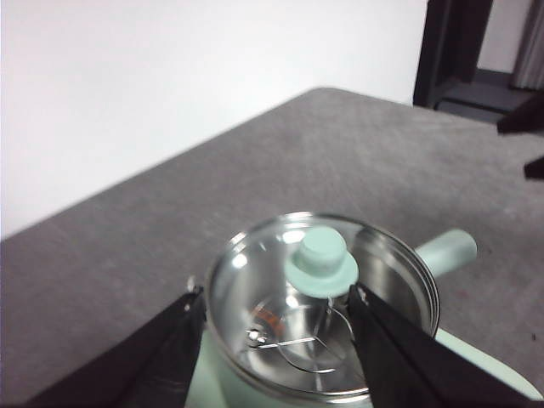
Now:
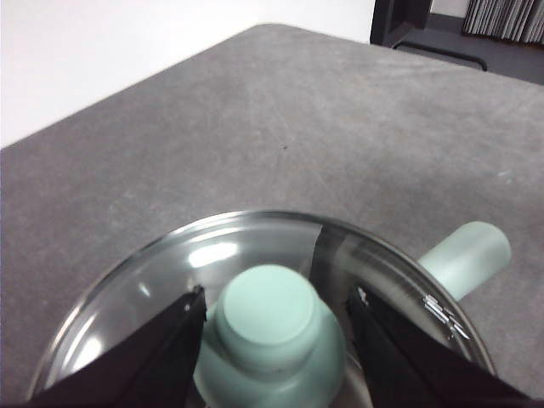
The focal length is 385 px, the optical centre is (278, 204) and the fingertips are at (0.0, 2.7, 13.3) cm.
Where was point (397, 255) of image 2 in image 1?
[396, 240]
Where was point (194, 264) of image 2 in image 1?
[285, 240]
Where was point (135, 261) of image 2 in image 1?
[257, 229]
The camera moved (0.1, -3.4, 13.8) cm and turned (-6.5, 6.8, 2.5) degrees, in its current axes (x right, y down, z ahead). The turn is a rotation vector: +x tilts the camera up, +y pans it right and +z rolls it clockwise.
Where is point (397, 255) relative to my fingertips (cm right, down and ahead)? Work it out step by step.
In image 1: (396, 240)
Lens distortion: small
With the camera's turn undone = (396, 240) rotated by (6.5, -6.8, -2.5) degrees = (348, 192)
Parallax in y = 192 - 255 = -63 px
Pixels from centre = 192 - 204 = -12 px
Depth = (focal length × move down - pixels from centre × move ahead) / parallax = (385 × (-3.4) - (-12) × 13.8) / (-63) = (-1309 - (-165.6)) / (-63) = -1143.4 / (-63) = 18.1 cm
Right of the camera = (x - centre x) × depth / focal length = (397 - 278) × 18.1 / 385 = 5.6 cm
Down from the camera = (y - centre y) × depth / focal length = (255 - 204) × 18.1 / 385 = 2.4 cm
Offset = (right, down, depth) - fingertips = (5.6, 2.4, 18.1) - (0.0, 2.7, 13.3) = (5.6, -0.3, 4.8) cm
Would closing now pinch that exact spot? no
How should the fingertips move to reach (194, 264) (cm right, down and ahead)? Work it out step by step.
In image 1: (285, 240)
Lens distortion: small
With the camera's turn undone = (285, 240) rotated by (6.5, -6.8, -2.5) degrees = (240, 197)
Parallax in y = 197 - 264 = -67 px
Pixels from centre = 197 - 204 = -7 px
Depth = (focal length × move down - pixels from centre × move ahead) / parallax = (385 × (-3.4) - (-7) × 13.8) / (-67) = (-1309 - (-96.6)) / (-67) = -1212.4 / (-67) = 18.1 cm
Right of the camera = (x - centre x) × depth / focal length = (194 - 278) × 18.1 / 385 = -3.9 cm
Down from the camera = (y - centre y) × depth / focal length = (264 - 204) × 18.1 / 385 = 2.8 cm
Offset = (right, down, depth) - fingertips = (-3.9, 2.8, 18.1) - (0.0, 2.7, 13.3) = (-3.9, 0.1, 4.8) cm
Would closing now pinch that exact spot? no
